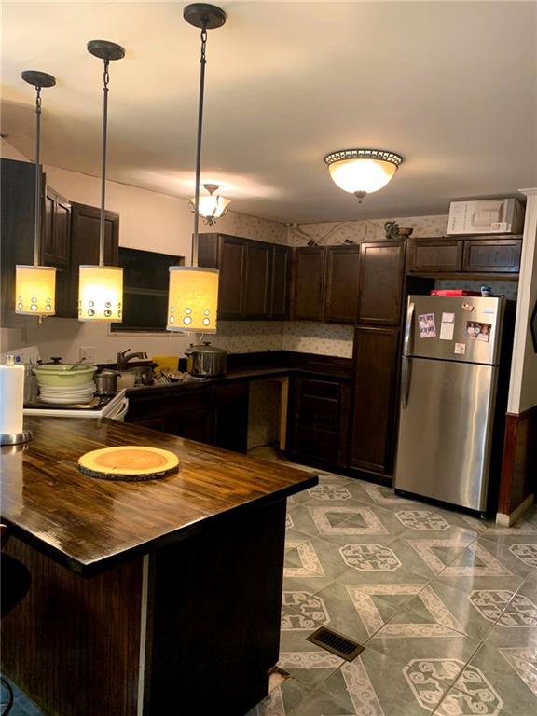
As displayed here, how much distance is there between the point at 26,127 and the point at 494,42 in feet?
7.76

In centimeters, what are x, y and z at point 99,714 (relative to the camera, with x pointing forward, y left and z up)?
(169, 55, -116)

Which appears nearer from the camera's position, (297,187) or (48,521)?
(48,521)

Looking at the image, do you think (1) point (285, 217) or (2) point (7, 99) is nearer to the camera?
(2) point (7, 99)

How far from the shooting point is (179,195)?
455cm

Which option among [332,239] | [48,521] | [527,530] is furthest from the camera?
[332,239]

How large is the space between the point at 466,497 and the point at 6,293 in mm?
3493

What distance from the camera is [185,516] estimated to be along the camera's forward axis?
5.10 ft

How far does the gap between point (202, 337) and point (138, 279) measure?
872mm

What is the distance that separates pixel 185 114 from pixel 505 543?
11.2 feet

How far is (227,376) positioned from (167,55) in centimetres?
303

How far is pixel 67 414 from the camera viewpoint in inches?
109

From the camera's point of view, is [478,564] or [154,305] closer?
[478,564]

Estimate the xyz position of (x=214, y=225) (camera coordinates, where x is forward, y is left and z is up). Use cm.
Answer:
(491, 51, 125)

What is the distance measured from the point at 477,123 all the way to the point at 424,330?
6.52ft

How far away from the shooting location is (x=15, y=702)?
2.00 meters

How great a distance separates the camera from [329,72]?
2006 mm

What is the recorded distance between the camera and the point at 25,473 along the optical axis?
1866 mm

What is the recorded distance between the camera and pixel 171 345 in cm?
470

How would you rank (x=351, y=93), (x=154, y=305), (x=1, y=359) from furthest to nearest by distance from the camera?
(x=154, y=305) → (x=1, y=359) → (x=351, y=93)

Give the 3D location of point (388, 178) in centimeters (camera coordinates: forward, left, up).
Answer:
(301, -69, 104)

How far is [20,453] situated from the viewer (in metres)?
2.08

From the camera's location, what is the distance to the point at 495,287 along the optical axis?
454 centimetres
